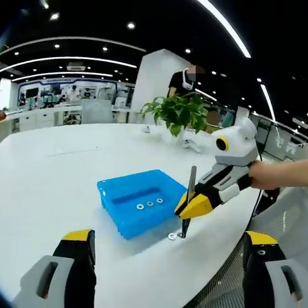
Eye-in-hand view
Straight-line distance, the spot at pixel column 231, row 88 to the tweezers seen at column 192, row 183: 531 cm.
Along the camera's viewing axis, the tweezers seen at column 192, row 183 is 19 cm out.
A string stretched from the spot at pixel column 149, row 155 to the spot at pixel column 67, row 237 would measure 51 cm.
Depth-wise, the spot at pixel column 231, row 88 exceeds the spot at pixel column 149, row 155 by 341 cm.
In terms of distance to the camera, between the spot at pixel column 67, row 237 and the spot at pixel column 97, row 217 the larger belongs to the spot at pixel column 97, row 217.
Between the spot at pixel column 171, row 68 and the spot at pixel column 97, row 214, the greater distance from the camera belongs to the spot at pixel column 171, row 68.
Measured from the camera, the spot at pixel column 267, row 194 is 72 cm away.
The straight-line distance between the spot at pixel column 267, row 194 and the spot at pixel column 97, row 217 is 110 cm.
